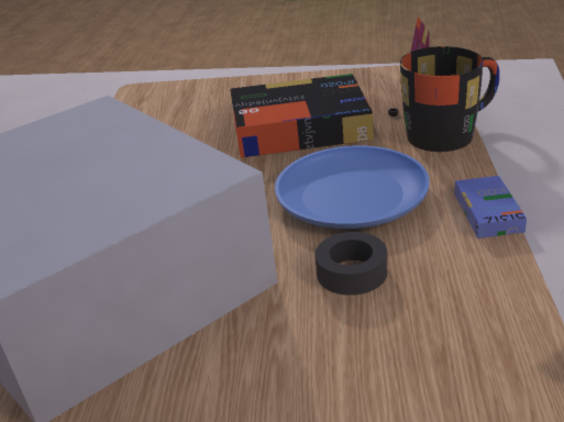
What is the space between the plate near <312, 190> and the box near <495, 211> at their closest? 21 mm
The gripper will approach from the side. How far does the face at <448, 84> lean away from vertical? 1°
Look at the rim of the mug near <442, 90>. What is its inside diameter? 74 mm
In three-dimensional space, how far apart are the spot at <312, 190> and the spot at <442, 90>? 146 mm
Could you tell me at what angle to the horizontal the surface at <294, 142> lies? 90°
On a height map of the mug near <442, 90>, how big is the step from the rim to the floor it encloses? 73 mm
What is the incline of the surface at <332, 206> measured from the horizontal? 0°
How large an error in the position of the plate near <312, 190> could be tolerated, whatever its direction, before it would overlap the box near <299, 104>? 33 mm
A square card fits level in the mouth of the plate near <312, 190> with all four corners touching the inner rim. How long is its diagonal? 126 mm
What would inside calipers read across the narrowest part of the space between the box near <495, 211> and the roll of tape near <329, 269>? 78 mm
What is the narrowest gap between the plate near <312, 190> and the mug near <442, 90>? 36 mm
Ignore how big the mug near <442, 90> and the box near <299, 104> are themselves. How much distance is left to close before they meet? 29 mm
